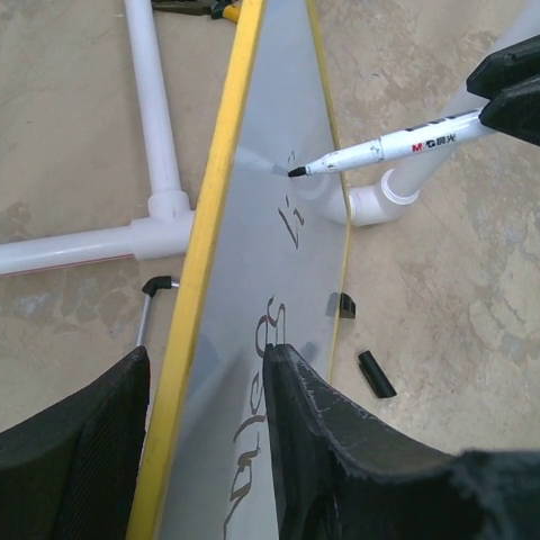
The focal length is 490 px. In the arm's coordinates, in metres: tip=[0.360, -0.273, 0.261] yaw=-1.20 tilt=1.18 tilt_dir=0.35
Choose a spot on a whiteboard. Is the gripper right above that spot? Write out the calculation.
Whiteboard: pixel (275, 281)
Where the gripper would land: (215, 353)
Error right in the picture ≈ 0.024 m
Error up in the picture ≈ 0.034 m
Picture right, in the arm's axes = (cos(yaw), sin(yaw)) = (cos(-1.20), sin(-1.20)) = (0.362, -0.932)
Picture up, in the arm's axes = (-sin(yaw), cos(yaw)) = (0.932, 0.362)
Move = error right × picture right + error up × picture up = 0.024 × (0.362, -0.932) + 0.034 × (0.932, 0.362) = (0.040, -0.010) m
Target = tip + move = (0.360, -0.273) + (0.040, -0.010) = (0.400, -0.283) m
Distance to move = √(0.040² + (-0.010)²) = 0.041 m
Lined up (within 0.02 m)? 0.041 ≥ 0.02, so no
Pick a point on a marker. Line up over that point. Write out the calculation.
Marker: pixel (453, 129)
Where the gripper would land: (215, 353)
Error right in the picture ≈ 0.082 m
Error up in the picture ≈ 0.078 m
Picture right, in the arm's axes = (cos(yaw), sin(yaw)) = (cos(-1.20), sin(-1.20)) = (0.362, -0.932)
Picture up, in the arm's axes = (-sin(yaw), cos(yaw)) = (0.932, 0.362)
Move = error right × picture right + error up × picture up = 0.082 × (0.362, -0.932) + 0.078 × (0.932, 0.362) = (0.102, -0.048) m
Target = tip + move = (0.360, -0.273) + (0.102, -0.048) = (0.462, -0.321) m
Distance to move = √(0.102² + (-0.048)²) = 0.113 m
Lined up before moving (within 0.02 m)? 0.113 ≥ 0.02, so no
